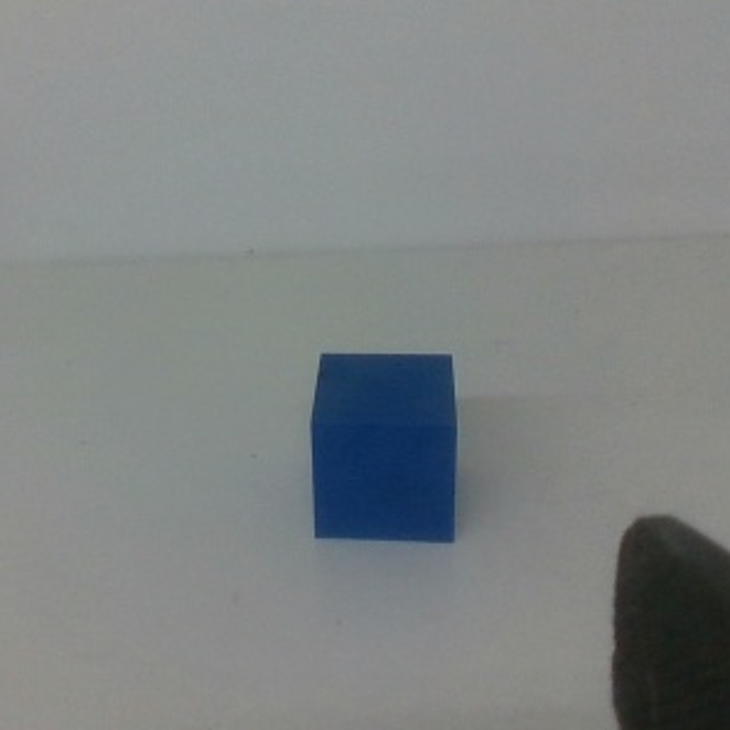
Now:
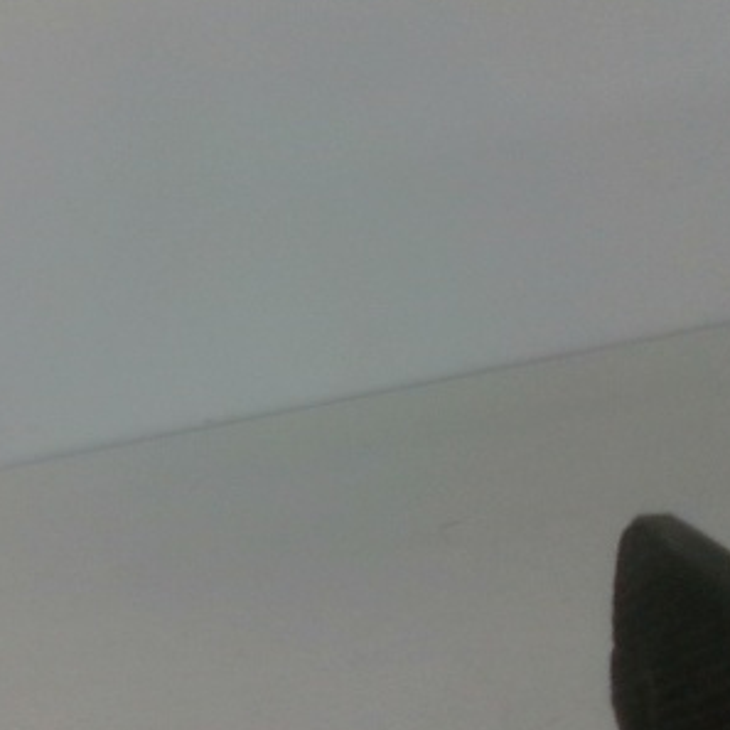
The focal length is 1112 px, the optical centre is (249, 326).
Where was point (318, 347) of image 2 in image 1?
[378, 167]
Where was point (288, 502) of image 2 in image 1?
[319, 309]
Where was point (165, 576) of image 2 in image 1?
[170, 347]
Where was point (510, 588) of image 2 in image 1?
[558, 386]
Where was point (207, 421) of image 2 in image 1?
[245, 242]
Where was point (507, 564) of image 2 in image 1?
[558, 369]
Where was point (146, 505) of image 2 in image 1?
[163, 299]
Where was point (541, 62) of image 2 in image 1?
out of view
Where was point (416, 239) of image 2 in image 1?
[503, 45]
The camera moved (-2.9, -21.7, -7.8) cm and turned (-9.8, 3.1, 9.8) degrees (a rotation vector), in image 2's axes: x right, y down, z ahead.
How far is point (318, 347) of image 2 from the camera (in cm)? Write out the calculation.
In image 1: (378, 167)
Lens distortion: small
Corrected for the turn = (378, 167) rotated by (9.8, -3.1, -9.8) degrees = (275, -48)
Disparity in y = -48 − 347 = -395 px
Pixels from centre = -48 − 326 = -374 px
Depth = (focal length × move down − pixels from centre × move ahead) / disparity = (1112 × (-21.7) − (-374) × (-7.8)) / (-395) = (-24130.4 − 2917.2) / (-395) = -27047.6 / (-395) = 68.5 cm
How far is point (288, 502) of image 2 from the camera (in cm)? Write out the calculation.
In image 1: (319, 309)
Lens distortion: small
Corrected for the turn = (319, 309) rotated by (9.8, -3.1, -9.8) degrees = (239, 111)
Disparity in y = 111 − 502 = -391 px
Pixels from centre = 111 − 326 = -215 px
Depth = (focal length × move down − pixels from centre × move ahead) / disparity = (1112 × (-21.7) − (-215) × (-7.8)) / (-391) = (-24130.4 − 1677) / (-391) = -25807.4 / (-391) = 66.0 cm
